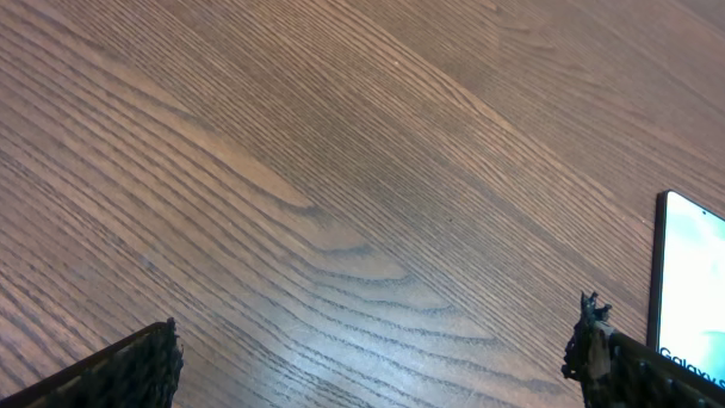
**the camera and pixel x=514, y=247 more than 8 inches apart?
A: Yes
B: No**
A

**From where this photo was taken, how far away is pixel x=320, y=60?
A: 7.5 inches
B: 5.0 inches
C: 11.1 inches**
C

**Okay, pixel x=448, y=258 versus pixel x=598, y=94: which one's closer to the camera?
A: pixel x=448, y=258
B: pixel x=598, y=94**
A

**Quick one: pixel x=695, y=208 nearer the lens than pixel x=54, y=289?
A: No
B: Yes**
A

